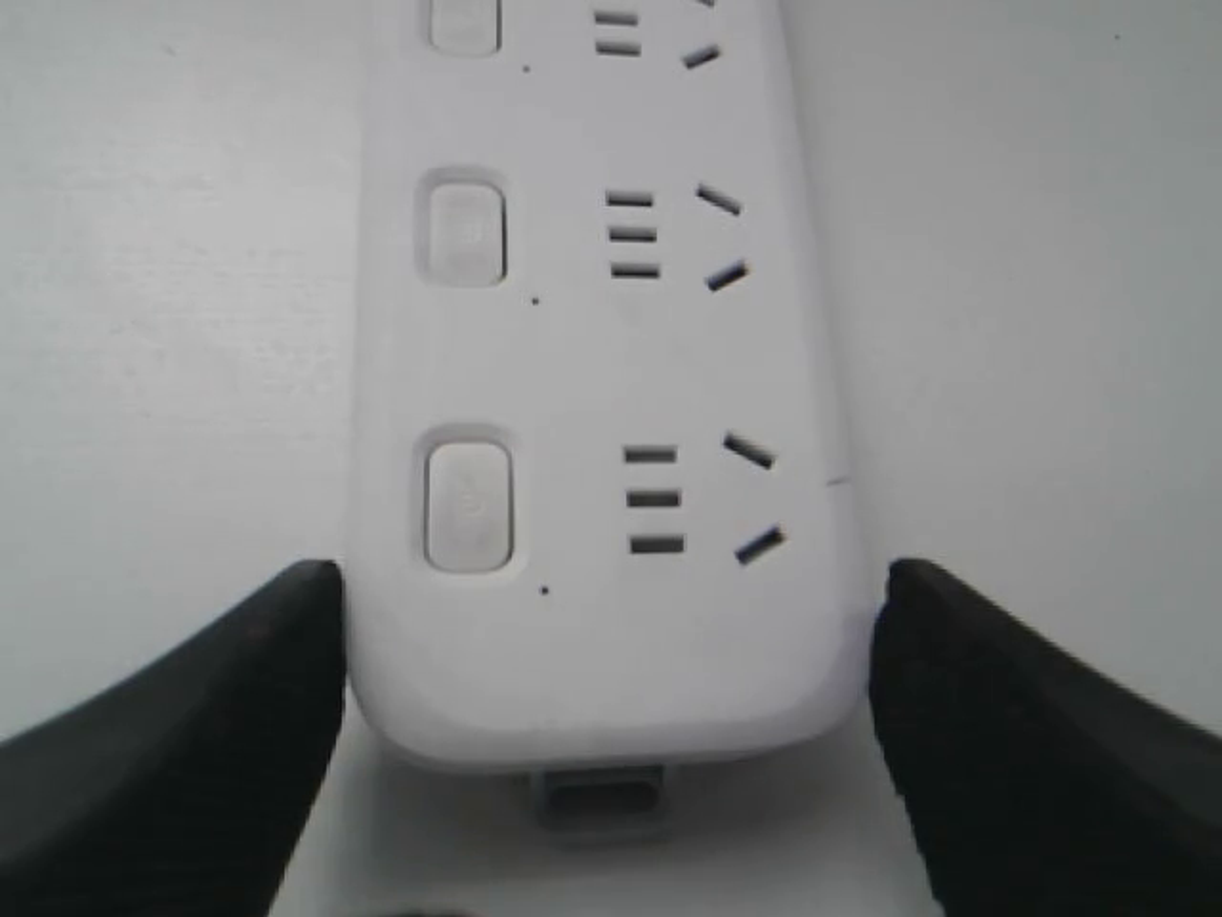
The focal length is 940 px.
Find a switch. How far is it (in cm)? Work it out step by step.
Pixel: (468, 530)
Edge pixels: (468, 442), (468, 572)
Size in the image = 572 - 442 = 130 px
Physical size ~ 1.7 cm
Distance from the camera = focal length * physical size / size in the image = 940 * 1.7 / 130 = 12.3 cm
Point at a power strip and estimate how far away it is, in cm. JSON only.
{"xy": [604, 558], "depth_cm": 12.0}
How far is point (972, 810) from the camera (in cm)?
9.5
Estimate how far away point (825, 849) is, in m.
0.142
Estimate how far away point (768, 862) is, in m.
0.140
